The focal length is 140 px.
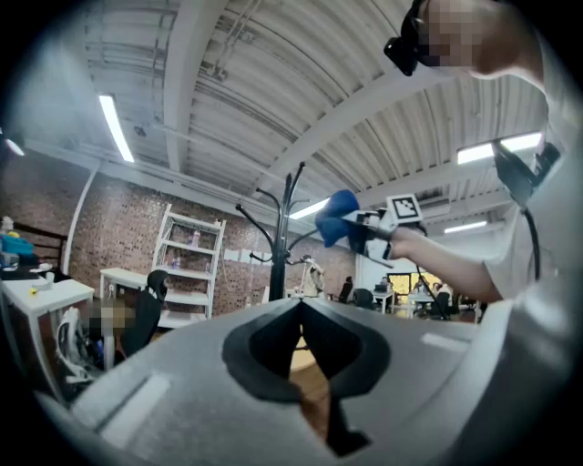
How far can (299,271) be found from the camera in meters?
3.585

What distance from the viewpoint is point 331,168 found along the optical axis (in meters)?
2.009

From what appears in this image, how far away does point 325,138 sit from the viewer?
1.235 m

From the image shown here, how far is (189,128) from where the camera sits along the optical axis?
134.0 centimetres

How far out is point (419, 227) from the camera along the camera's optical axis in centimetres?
21.5

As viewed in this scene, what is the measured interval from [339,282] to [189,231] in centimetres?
459.6

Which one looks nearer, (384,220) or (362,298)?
(384,220)

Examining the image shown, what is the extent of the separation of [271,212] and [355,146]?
2.082 metres

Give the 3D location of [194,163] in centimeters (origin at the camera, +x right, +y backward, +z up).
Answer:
(-186.6, -204.4, 126.9)

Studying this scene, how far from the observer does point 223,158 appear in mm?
1970

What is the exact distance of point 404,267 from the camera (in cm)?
382.7

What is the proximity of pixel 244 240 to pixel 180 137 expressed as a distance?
85.02 inches

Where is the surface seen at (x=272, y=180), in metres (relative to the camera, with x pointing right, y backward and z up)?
(-0.356, -2.049, 0.801)

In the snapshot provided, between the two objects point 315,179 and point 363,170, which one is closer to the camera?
point 363,170

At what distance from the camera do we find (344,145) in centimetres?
154.9

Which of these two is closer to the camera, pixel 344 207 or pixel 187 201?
pixel 344 207

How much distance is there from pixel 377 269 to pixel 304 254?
2929mm

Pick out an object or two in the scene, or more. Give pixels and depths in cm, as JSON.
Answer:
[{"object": "rack", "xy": [279, 258], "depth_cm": 46.2}, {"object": "cloth", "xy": [335, 217], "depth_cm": 29.6}]
